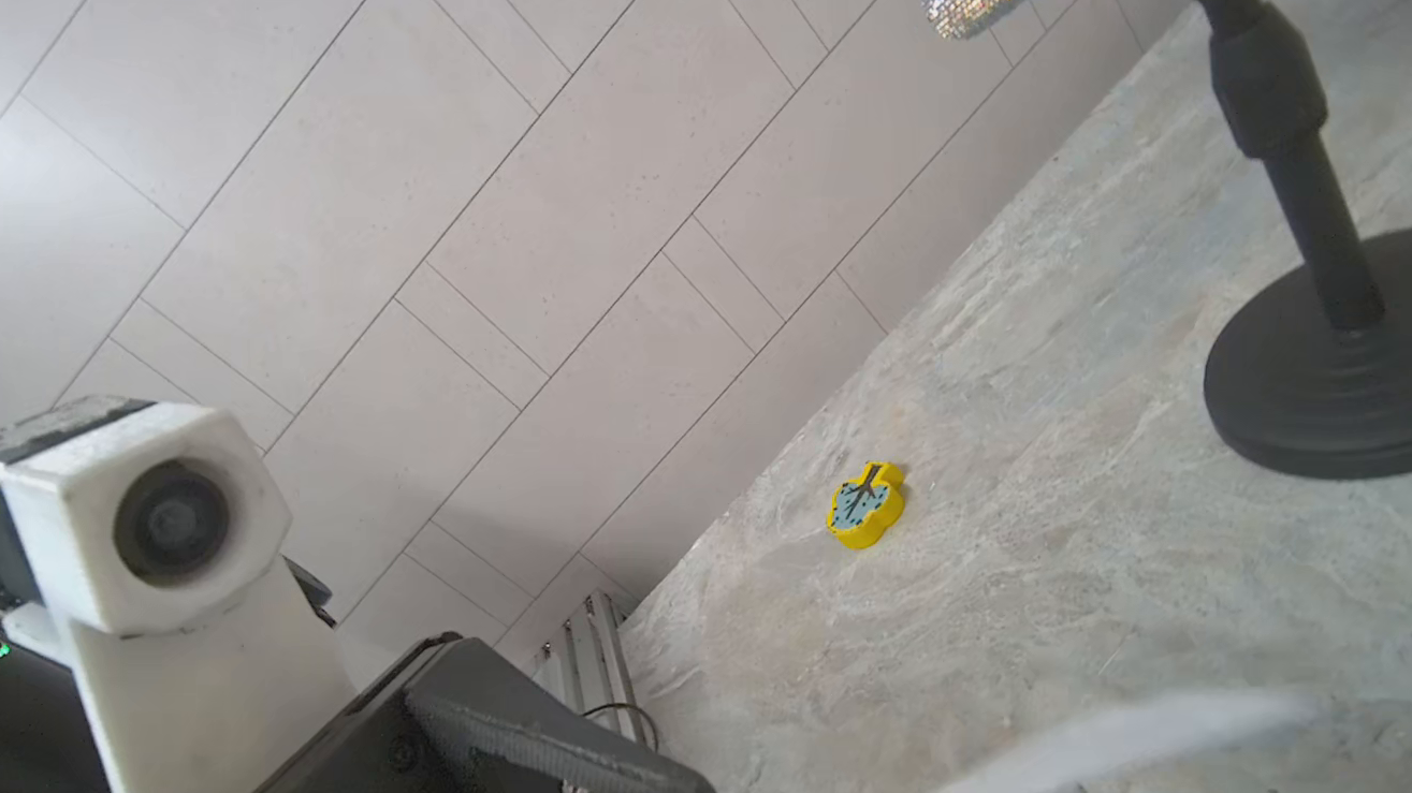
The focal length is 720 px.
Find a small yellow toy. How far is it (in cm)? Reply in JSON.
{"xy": [865, 505], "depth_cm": 45.2}
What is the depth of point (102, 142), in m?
0.497
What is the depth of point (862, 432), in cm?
52.8
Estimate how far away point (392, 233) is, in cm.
55.2
